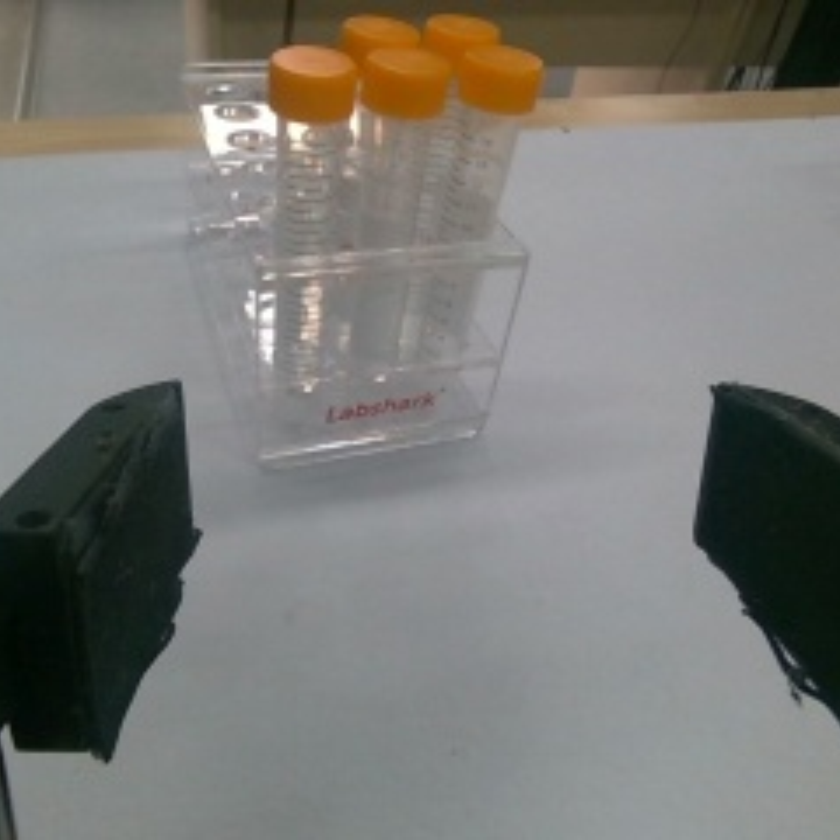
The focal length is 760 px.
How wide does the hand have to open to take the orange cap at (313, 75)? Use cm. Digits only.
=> 1.9
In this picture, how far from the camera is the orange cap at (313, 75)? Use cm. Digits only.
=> 17.0
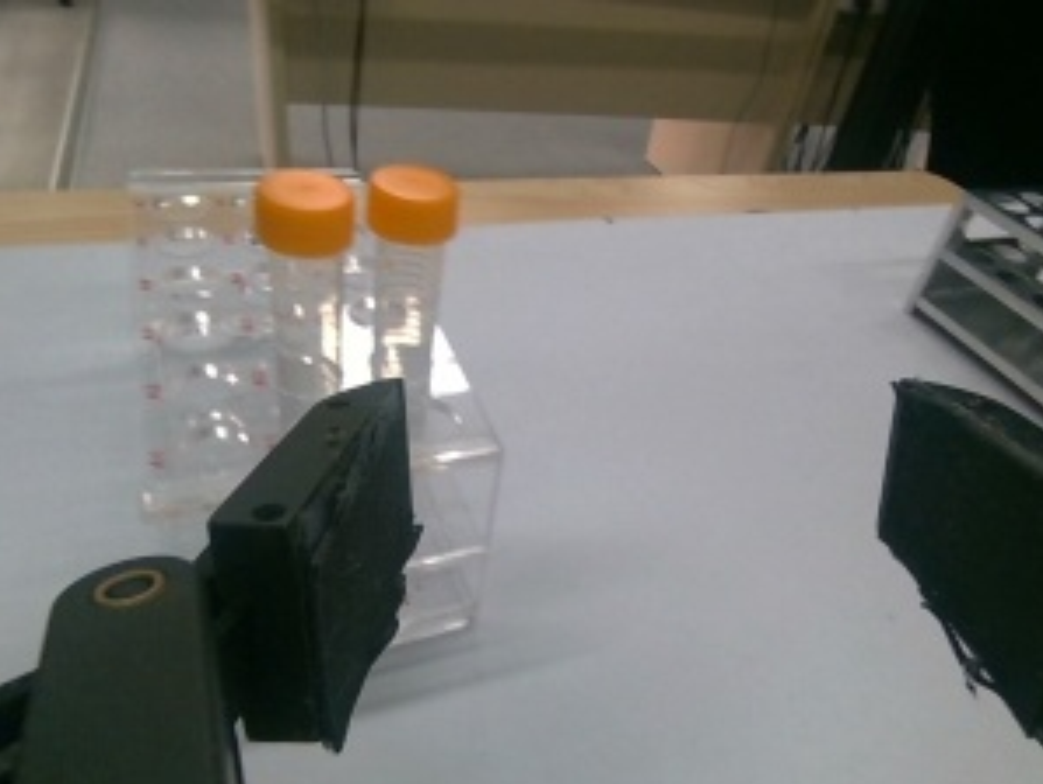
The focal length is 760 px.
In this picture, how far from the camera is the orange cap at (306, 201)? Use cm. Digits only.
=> 15.8
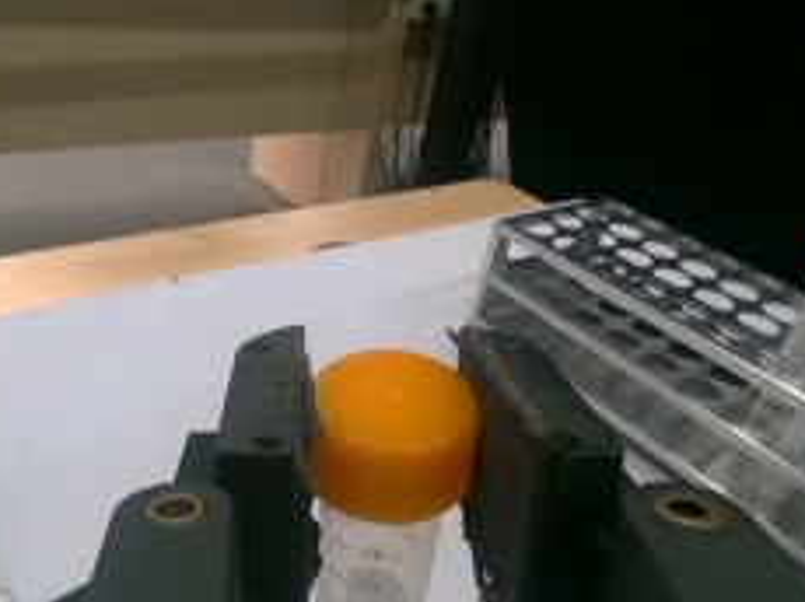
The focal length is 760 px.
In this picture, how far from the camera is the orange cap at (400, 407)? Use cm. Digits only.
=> 9.9
